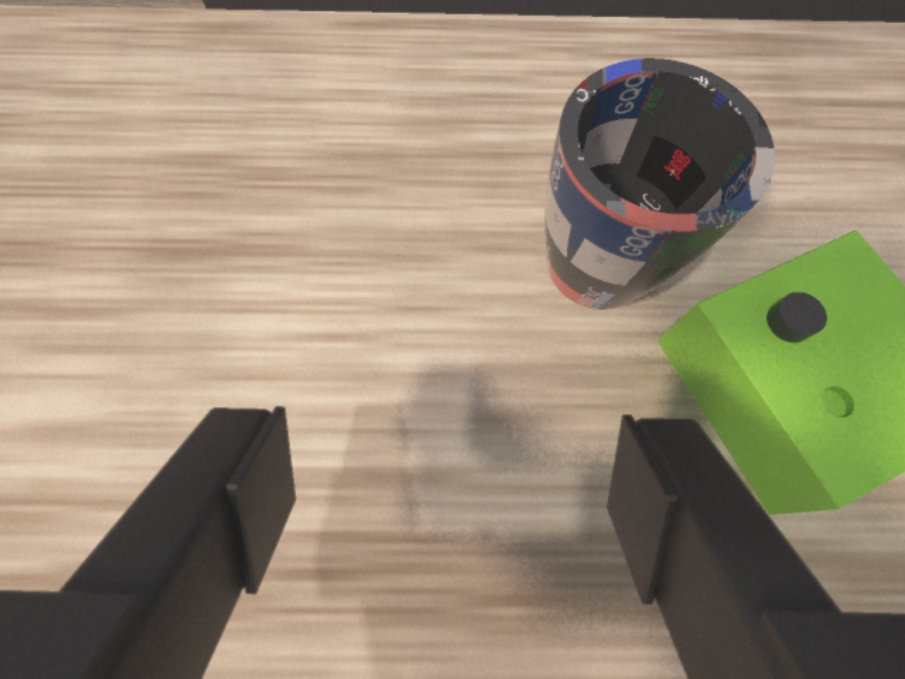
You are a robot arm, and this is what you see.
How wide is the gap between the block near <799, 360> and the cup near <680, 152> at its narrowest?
11 mm.
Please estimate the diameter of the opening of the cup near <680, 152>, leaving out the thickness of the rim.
47 mm.
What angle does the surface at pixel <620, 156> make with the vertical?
7°.
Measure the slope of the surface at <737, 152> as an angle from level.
88°.
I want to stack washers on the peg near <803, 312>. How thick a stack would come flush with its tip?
7 mm.
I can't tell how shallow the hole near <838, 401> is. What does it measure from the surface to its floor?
3 mm.
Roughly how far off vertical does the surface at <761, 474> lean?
0°.
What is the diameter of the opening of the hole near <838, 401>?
9 mm.
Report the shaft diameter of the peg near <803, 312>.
14 mm.
